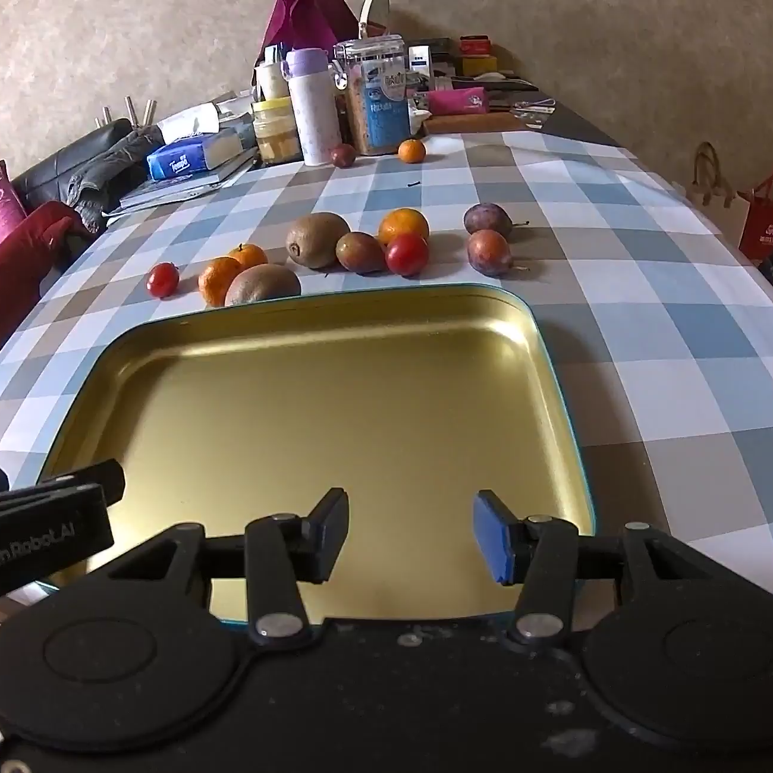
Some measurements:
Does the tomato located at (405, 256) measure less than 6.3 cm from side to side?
yep
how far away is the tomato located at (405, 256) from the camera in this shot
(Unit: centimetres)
~34.4 cm
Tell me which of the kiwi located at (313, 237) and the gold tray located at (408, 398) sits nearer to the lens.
the gold tray
